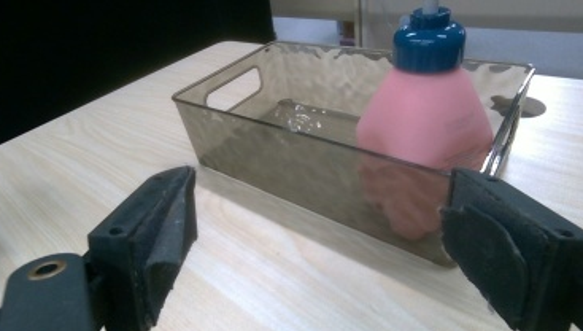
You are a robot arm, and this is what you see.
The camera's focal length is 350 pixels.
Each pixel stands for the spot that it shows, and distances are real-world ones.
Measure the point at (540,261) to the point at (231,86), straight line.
Roughly 48cm.
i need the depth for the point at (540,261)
Roughly 7cm.
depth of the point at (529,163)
Roughly 29cm.
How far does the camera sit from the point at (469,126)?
Roughly 19cm.
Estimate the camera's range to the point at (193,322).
Roughly 22cm.
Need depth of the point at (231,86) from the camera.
Roughly 51cm.
